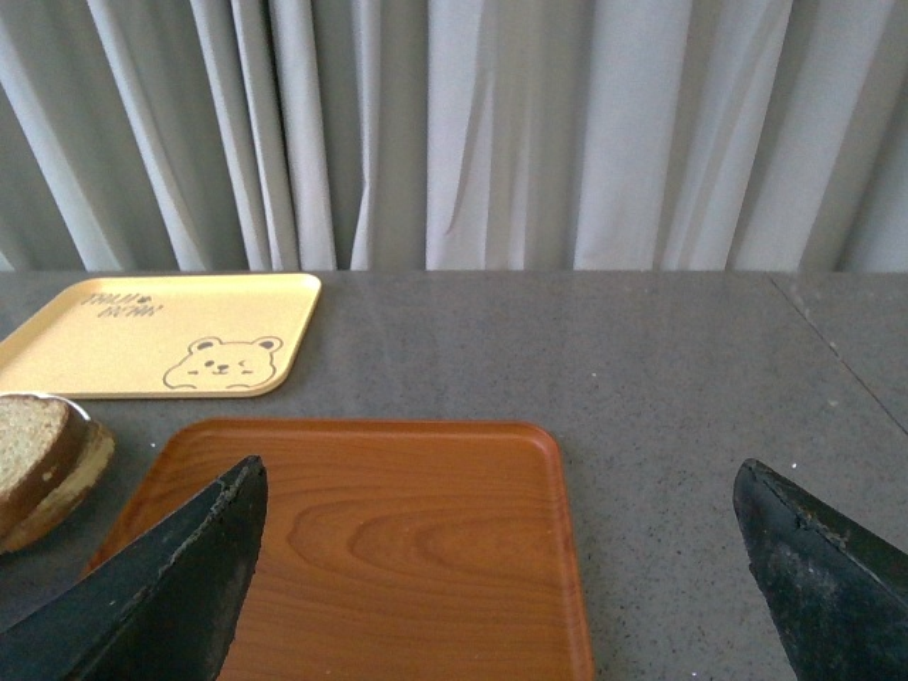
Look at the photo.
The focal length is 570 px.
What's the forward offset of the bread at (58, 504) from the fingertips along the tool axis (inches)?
about 6.8 in
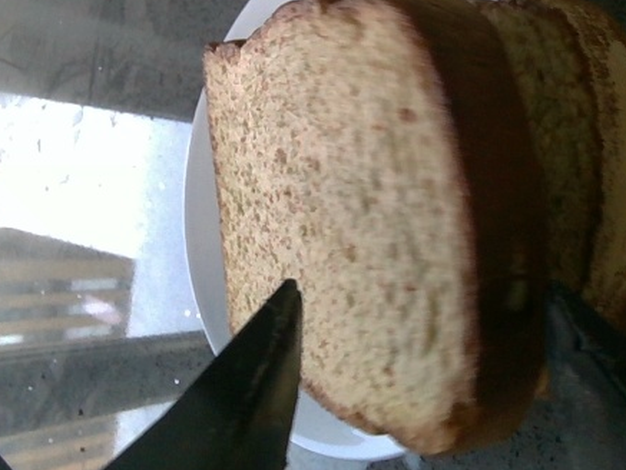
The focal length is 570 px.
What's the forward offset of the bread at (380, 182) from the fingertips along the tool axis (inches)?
about 1.0 in
